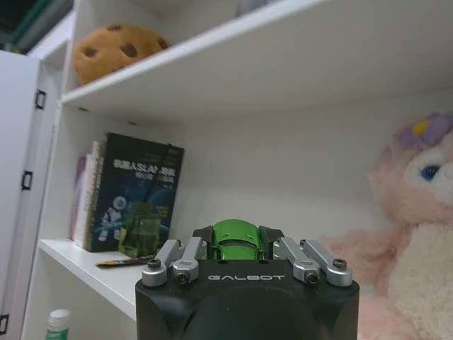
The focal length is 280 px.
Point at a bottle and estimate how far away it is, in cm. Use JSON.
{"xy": [59, 318], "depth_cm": 58.4}
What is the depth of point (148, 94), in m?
0.524
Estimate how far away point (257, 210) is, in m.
0.532
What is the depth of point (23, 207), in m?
1.778
